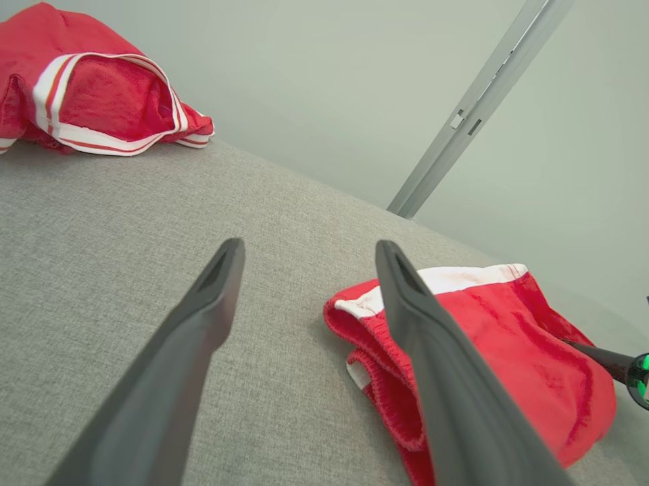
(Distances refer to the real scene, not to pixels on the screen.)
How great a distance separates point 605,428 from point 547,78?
62.7 centimetres

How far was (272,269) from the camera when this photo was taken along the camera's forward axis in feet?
0.84

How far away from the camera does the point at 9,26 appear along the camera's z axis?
209 millimetres

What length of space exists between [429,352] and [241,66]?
674 mm

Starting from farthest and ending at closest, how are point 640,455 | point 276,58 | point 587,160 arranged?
point 587,160, point 276,58, point 640,455

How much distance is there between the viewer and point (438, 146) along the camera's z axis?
0.71 metres

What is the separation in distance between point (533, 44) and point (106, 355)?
78.1 cm

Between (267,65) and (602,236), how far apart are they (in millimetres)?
878

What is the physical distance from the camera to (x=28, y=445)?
0.12 metres

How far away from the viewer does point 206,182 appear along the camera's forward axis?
1.010 ft

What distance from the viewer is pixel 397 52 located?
601 millimetres

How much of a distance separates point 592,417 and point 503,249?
0.68m

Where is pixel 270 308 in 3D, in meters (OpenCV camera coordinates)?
(-0.037, 0.046, 0.229)

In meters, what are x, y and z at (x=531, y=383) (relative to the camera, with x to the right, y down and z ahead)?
(0.163, 0.111, 0.273)

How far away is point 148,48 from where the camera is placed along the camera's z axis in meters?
0.58

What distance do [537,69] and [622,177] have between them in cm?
33.5

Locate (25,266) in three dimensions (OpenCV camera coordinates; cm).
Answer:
(-17.2, 1.4, 17.2)

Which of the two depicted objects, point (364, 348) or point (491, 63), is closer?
point (364, 348)

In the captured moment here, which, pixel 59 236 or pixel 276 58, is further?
pixel 276 58

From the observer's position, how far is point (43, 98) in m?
0.18

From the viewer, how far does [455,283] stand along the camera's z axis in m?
0.35

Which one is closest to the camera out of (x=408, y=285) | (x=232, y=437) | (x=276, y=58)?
(x=408, y=285)

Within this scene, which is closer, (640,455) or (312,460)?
(312,460)
